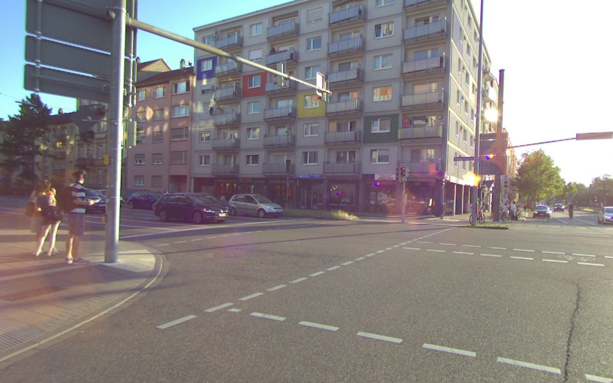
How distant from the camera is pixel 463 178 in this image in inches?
1562

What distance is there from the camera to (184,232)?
15392mm

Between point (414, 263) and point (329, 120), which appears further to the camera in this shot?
point (329, 120)

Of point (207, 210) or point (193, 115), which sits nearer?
point (207, 210)

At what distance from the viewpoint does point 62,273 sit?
726 cm

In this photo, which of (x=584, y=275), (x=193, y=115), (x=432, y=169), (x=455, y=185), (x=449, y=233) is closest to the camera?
(x=584, y=275)

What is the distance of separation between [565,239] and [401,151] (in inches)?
863

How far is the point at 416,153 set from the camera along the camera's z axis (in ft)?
117

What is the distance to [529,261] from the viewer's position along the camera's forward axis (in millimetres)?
9295

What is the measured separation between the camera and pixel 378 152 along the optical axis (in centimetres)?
3677

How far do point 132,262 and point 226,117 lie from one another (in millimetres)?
37849

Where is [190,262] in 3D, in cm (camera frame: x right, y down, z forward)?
(-264, 156, 890)

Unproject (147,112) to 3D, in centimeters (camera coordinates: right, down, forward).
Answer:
(-2172, -1041, 5353)

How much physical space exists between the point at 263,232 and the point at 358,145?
24.0 m

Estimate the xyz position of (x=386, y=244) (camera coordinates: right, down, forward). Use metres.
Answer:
(2.43, 1.55, 12.08)

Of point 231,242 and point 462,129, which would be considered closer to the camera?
point 231,242

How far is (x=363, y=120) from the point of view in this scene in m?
37.4

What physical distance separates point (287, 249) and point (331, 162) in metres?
27.8

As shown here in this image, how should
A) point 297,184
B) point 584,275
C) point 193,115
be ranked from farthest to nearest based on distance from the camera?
point 193,115 > point 297,184 > point 584,275

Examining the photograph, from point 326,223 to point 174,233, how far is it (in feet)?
26.8

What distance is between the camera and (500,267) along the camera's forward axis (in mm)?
8483

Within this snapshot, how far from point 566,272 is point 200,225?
14.2 m

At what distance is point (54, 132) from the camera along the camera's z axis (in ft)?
215
